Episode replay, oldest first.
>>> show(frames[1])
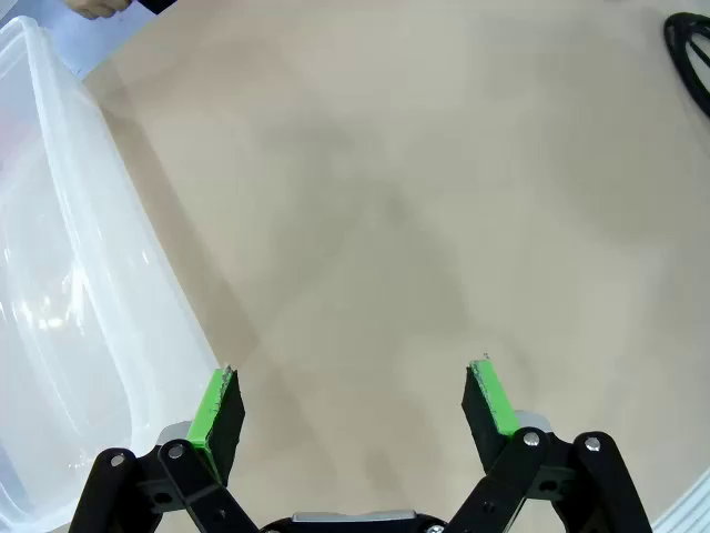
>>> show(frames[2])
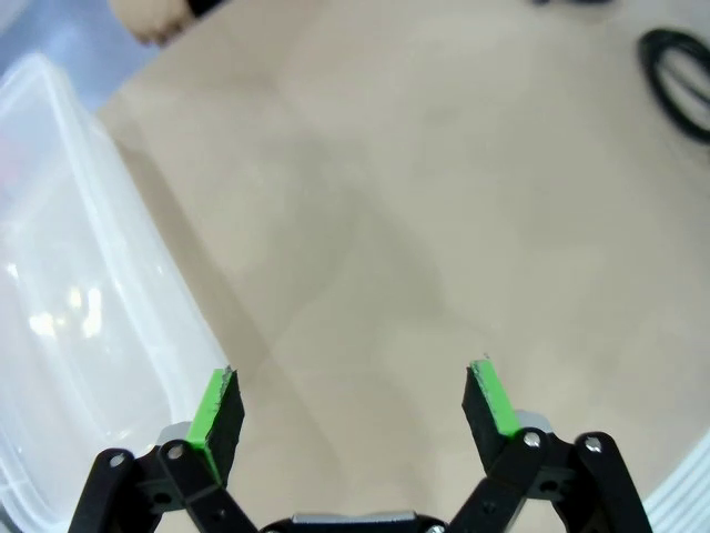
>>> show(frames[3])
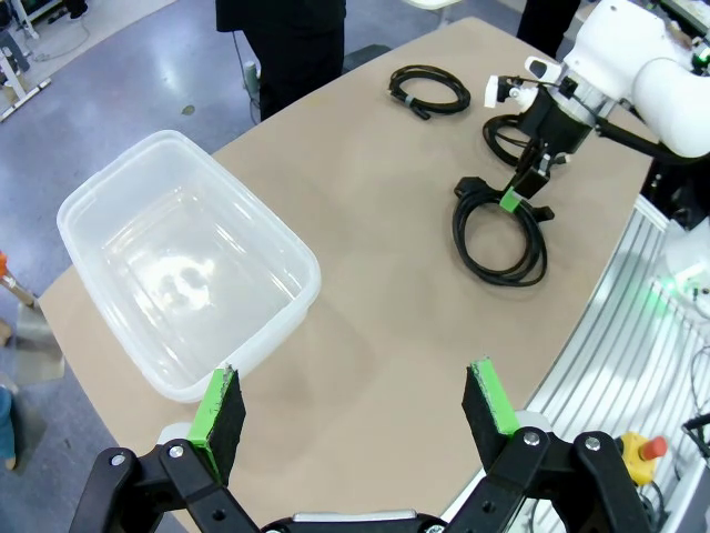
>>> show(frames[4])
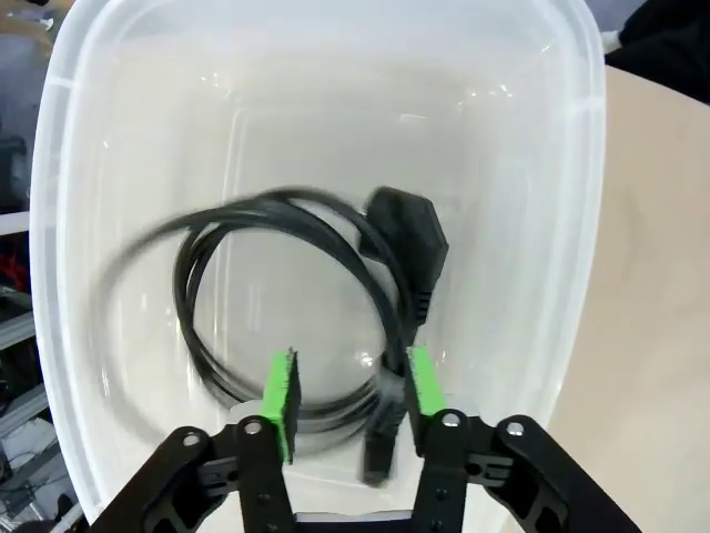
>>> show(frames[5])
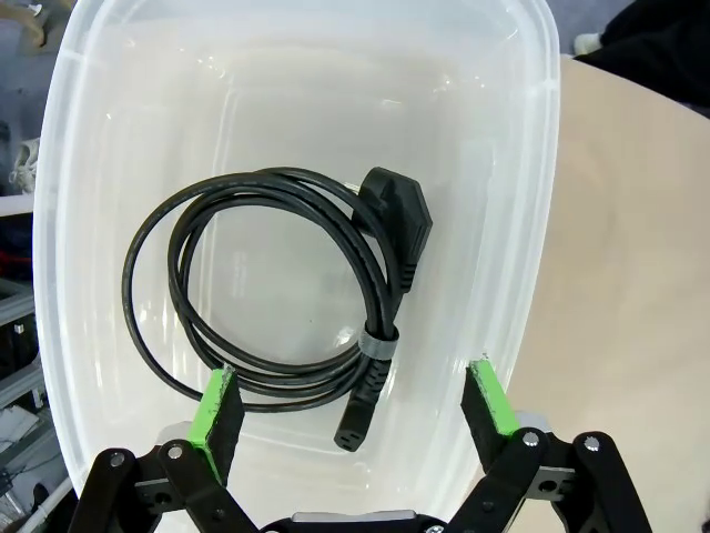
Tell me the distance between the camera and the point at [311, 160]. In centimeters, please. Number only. 23.8
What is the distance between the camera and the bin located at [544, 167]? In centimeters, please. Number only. 12.7
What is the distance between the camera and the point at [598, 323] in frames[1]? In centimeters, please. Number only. 22.5
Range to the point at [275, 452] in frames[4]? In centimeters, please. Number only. 9.5
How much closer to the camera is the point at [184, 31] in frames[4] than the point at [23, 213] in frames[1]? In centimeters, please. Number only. 11.4
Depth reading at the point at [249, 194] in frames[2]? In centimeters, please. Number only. 30.2
